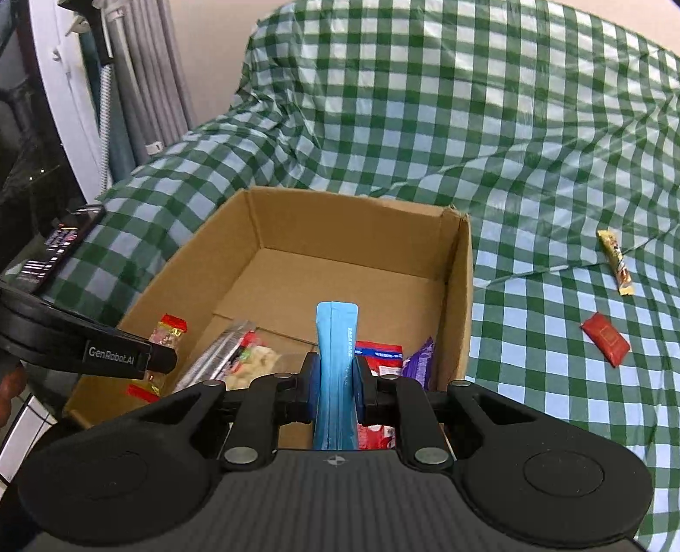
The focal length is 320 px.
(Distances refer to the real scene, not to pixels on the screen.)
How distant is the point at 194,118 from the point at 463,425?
1.123 metres

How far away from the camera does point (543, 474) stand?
0.140 ft

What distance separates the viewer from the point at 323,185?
23.86 inches

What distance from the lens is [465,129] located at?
0.501 metres

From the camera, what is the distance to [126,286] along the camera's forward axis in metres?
0.305

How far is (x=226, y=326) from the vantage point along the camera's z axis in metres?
0.357

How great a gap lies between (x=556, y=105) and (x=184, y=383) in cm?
69.5

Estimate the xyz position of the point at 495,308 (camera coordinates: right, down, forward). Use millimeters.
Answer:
(200, 41, 380)

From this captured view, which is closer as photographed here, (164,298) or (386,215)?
(164,298)

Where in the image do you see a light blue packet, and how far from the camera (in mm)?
(336, 338), 139 mm

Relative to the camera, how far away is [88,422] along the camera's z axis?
17.1 centimetres

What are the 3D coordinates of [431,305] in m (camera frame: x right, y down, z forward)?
(0.105, 0.034, 0.359)

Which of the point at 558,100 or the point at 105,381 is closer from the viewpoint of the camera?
the point at 105,381

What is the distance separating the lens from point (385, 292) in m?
0.381

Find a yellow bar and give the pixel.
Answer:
(616, 260)

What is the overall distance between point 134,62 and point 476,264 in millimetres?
951

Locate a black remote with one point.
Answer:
(59, 243)

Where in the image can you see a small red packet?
[605,338]

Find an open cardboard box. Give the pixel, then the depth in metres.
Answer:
(340, 221), 0.382 metres

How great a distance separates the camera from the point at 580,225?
16.48 inches

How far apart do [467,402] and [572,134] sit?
0.538 metres
